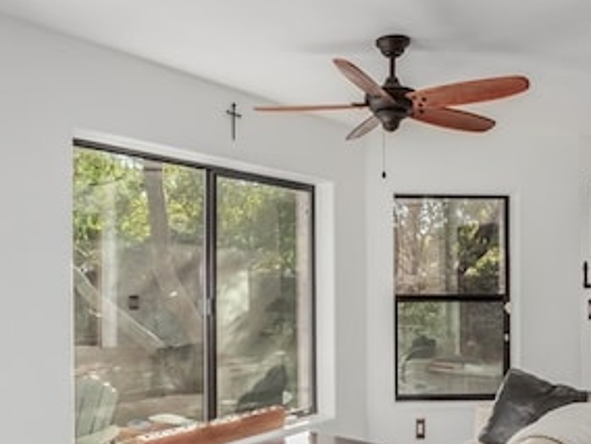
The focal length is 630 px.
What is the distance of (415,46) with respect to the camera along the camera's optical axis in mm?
2930

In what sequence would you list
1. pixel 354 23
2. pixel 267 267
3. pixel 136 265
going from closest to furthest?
pixel 354 23, pixel 136 265, pixel 267 267

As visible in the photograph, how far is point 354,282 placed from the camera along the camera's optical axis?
442 cm

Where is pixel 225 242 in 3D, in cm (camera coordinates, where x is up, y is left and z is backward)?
(-13, 41, -371)

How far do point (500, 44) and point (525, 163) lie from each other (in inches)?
74.6

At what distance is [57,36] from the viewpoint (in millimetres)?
2836

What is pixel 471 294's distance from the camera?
455 cm

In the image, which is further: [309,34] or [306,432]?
[306,432]

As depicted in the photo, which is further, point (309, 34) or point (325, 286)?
point (325, 286)

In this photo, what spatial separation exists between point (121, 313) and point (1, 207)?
2.68ft

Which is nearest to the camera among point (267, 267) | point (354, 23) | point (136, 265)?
point (354, 23)

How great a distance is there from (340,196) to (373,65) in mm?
1351

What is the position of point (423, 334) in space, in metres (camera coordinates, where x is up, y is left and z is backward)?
(-0.84, -0.95, -4.54)

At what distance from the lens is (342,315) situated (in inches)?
169

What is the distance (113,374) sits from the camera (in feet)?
10.1

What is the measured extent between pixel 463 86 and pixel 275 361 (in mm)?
2245

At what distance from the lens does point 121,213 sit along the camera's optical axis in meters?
3.18

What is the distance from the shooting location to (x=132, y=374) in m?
3.17

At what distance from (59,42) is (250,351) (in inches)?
79.5

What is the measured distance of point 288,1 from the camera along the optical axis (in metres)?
2.49

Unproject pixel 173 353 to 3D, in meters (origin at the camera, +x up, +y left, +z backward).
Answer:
(-0.72, 0.66, -3.36)

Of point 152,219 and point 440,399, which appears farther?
point 440,399

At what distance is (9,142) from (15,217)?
30 cm
